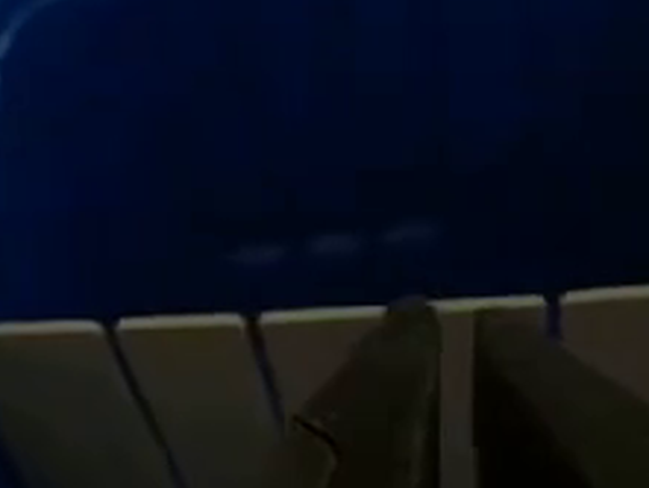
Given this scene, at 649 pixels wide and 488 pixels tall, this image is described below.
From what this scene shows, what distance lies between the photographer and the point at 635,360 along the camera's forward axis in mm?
209

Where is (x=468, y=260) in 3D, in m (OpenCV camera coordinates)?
(0.059, 0.006, 0.389)

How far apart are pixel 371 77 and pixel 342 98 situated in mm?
13

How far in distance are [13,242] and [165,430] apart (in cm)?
7.9

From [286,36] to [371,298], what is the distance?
0.401 feet

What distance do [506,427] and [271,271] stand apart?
0.980ft

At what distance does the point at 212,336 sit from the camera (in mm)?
211

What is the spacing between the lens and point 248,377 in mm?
219

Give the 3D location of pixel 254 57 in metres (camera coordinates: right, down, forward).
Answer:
(-0.024, -0.065, 0.330)

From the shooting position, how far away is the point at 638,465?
0.224 ft

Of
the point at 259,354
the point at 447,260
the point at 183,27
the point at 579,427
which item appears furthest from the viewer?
the point at 447,260

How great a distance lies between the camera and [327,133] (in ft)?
1.150

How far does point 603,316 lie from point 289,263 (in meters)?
0.198

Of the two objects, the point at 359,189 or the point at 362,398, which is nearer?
the point at 362,398

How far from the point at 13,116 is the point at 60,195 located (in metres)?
0.035

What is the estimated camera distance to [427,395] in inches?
3.27

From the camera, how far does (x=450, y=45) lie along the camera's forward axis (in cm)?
33.0

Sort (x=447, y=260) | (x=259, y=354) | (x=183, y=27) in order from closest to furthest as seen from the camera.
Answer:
1. (x=259, y=354)
2. (x=183, y=27)
3. (x=447, y=260)

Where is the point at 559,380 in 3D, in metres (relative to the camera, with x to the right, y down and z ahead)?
(0.021, 0.012, 0.084)

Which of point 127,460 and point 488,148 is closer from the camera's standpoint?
point 127,460

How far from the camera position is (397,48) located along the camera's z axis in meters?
0.331

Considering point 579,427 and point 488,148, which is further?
point 488,148

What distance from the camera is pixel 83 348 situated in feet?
0.709
